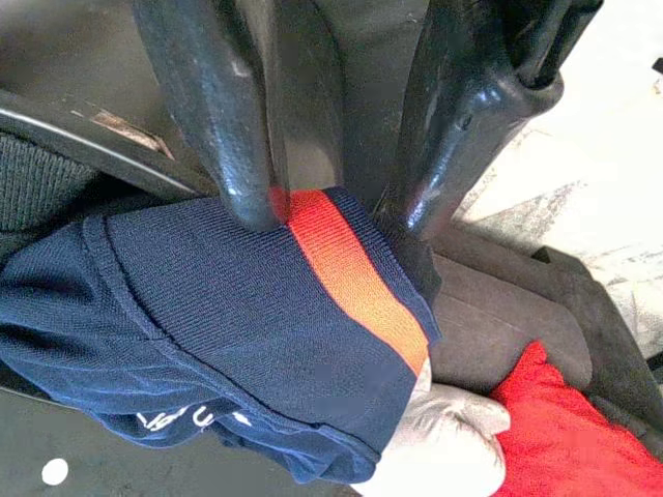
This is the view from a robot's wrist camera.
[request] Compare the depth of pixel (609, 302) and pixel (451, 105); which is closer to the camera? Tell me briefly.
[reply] Pixel (451, 105) is closer to the camera.
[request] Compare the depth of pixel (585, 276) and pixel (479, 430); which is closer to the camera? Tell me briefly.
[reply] Pixel (479, 430) is closer to the camera.
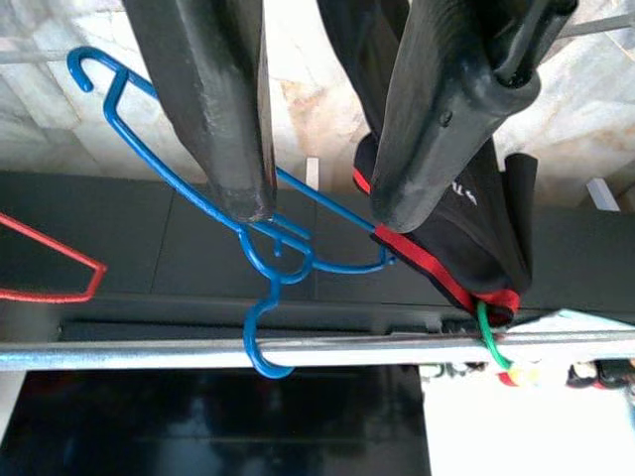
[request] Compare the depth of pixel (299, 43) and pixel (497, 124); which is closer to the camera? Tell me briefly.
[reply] Pixel (497, 124) is closer to the camera.
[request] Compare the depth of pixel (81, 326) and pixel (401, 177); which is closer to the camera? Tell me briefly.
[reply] Pixel (401, 177) is closer to the camera.
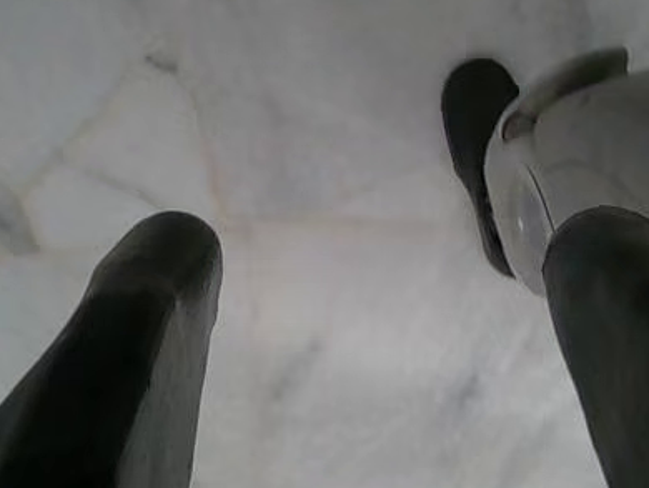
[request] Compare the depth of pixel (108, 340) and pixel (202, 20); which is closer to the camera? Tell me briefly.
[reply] Pixel (108, 340) is closer to the camera.
